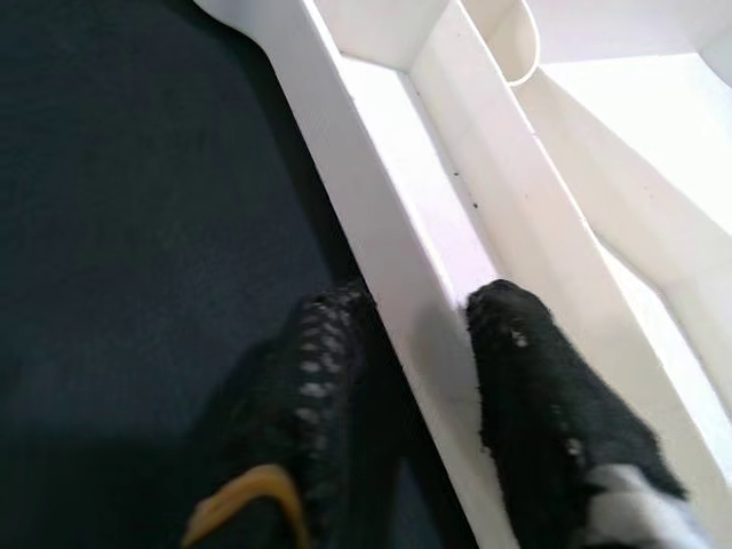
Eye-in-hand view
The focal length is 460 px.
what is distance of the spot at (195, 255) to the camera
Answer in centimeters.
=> About 12.2 cm
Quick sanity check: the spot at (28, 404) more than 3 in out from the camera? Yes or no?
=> Yes
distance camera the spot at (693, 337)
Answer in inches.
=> About 8.5 in
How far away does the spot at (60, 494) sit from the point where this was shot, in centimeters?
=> About 8.9 cm
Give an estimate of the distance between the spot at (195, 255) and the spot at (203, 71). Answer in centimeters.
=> About 6.5 cm
